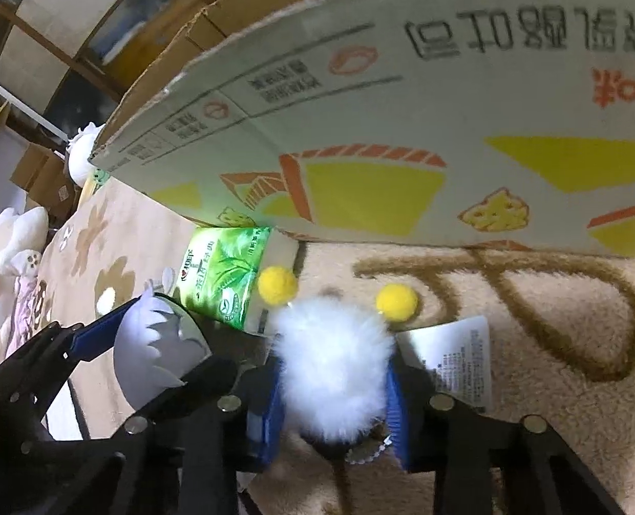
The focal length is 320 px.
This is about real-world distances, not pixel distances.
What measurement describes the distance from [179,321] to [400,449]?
0.330 ft

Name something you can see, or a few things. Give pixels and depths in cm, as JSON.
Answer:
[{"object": "paper tag", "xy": [459, 358], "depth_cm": 10.6}, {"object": "white fluffy pompom toy", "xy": [336, 368], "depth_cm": 9.7}]

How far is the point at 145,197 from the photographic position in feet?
1.148

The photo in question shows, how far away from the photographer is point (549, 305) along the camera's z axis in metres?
0.093

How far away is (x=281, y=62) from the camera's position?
5.5 centimetres

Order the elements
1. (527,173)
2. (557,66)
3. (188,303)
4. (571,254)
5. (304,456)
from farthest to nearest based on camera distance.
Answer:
(188,303) > (304,456) > (571,254) > (527,173) > (557,66)

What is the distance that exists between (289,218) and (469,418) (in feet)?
0.356

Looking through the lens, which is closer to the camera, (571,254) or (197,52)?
(571,254)

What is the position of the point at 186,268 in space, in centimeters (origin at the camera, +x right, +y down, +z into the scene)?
(-7.9, 0.7, 17.9)

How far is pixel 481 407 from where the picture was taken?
3.71 inches

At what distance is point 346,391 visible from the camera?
0.093 m

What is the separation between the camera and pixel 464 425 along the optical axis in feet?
0.217

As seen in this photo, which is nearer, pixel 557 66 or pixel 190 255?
pixel 557 66

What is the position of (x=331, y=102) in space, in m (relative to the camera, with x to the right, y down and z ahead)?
(0.003, -0.035, 0.065)

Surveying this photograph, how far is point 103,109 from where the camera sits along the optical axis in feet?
4.314

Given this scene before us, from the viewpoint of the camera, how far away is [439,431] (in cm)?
6.9

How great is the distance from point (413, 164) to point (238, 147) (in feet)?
0.173

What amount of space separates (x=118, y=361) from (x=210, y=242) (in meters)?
0.083
